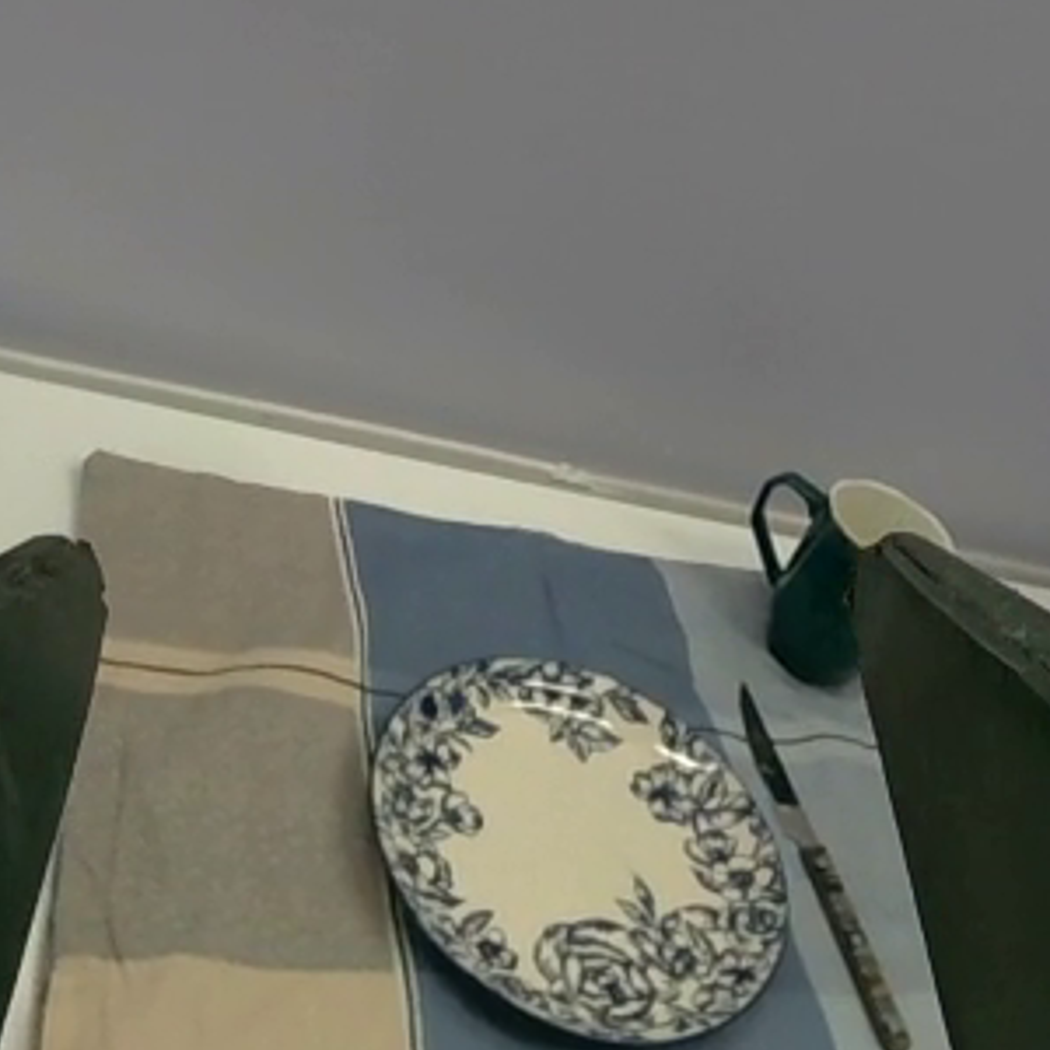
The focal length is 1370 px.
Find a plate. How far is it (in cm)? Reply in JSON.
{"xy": [579, 848], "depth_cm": 66.1}
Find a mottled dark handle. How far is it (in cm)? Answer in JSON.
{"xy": [820, 873], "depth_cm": 71.1}
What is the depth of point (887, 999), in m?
0.66
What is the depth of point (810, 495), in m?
0.83
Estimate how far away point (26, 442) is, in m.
0.75
